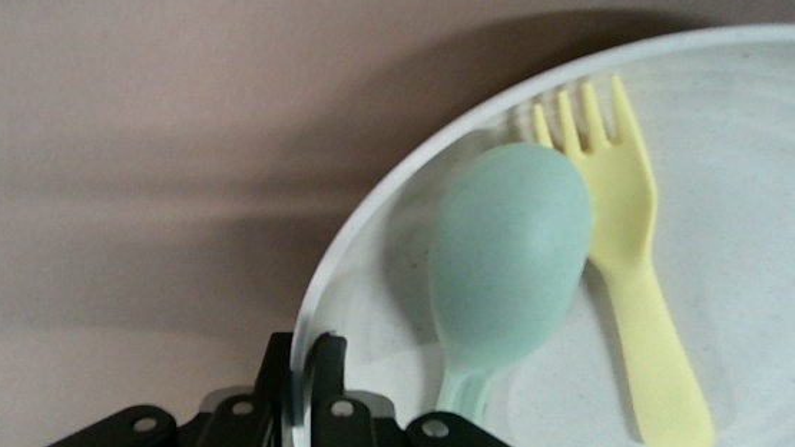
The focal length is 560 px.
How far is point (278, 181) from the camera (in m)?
0.149
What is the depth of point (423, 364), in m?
0.170
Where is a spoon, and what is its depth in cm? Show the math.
Pixel: (513, 229)
Opposite edges: (428, 267), (572, 297)
Span in pixels = sqrt((572 - 428)^2 + (297 - 267)^2) = 147 px
Physical span ≈ 3.5 cm
Depth = focal length * physical span / span in pixels = 560 * 3.5 / 147 = 13.3 cm
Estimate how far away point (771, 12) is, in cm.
12.3
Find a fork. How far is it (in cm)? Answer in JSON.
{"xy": [669, 404], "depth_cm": 17.0}
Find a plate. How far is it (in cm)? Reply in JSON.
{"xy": [711, 92], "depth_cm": 12.8}
